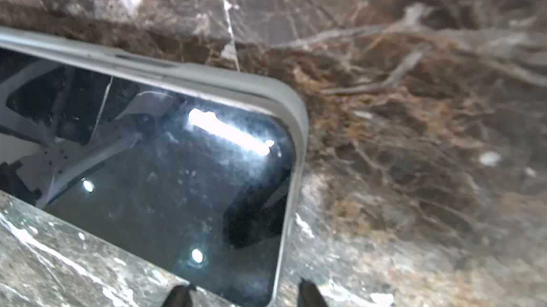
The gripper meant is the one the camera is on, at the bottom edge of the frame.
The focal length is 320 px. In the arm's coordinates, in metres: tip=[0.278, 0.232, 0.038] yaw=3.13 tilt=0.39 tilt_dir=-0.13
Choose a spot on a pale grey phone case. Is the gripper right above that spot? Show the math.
Pale grey phone case: at (297, 128)
Where the gripper would land: (252, 273)
Gap right in the picture ≈ 0.010 m
Gap up in the picture ≈ 0.049 m
Picture right, in the arm's axes = (cos(yaw), sin(yaw)) = (cos(3.13), sin(3.13)) = (-1.000, 0.012)
Picture up, in the arm's axes = (-sin(yaw), cos(yaw)) = (-0.012, -1.000)
Move = gap right × picture right + gap up × picture up = 0.010 × (-1.000, 0.012) + 0.049 × (-0.012, -1.000) = (-0.011, -0.049) m
New position = tip + move = (0.278, 0.232) + (-0.011, -0.049) = (0.267, 0.183) m
Length of the move = √((-0.011)² + (-0.049)²) = 0.050 m
Lined up (within 0.02 m)? 0.050 ≥ 0.02, so no
